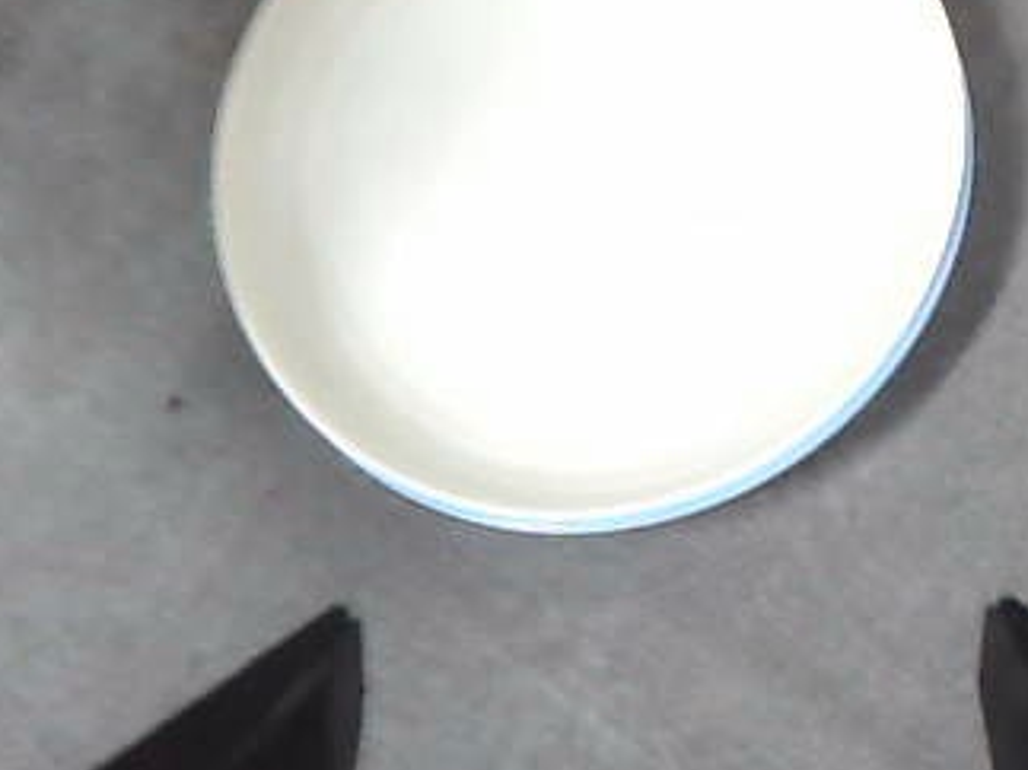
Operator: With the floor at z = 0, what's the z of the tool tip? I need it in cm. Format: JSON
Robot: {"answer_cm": 23.3}
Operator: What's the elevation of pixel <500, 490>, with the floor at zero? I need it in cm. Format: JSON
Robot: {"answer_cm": 2.1}
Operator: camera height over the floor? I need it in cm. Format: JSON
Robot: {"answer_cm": 35.5}
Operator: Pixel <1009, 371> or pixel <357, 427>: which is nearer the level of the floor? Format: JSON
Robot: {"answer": "pixel <1009, 371>"}
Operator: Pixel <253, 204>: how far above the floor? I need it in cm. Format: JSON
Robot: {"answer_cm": 2.5}
